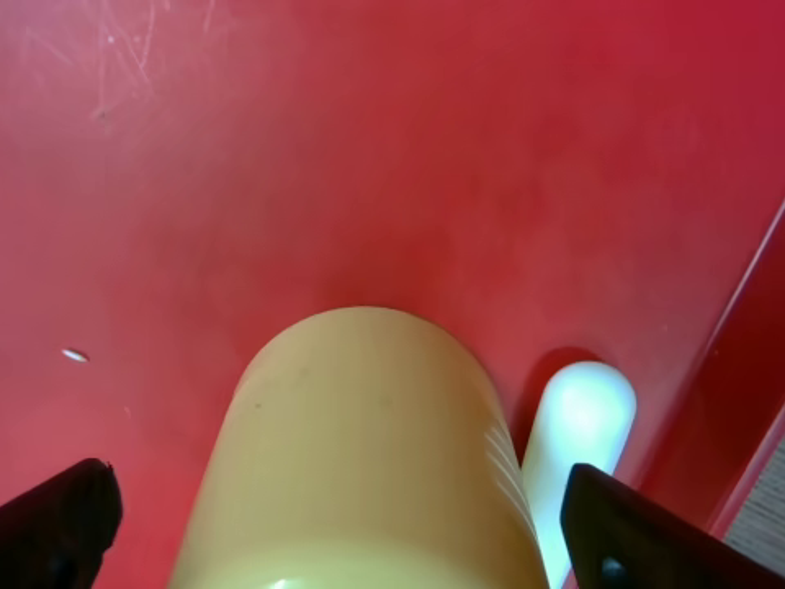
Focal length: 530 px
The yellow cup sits 77 mm from the camera.
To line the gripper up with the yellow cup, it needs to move 4 mm right.
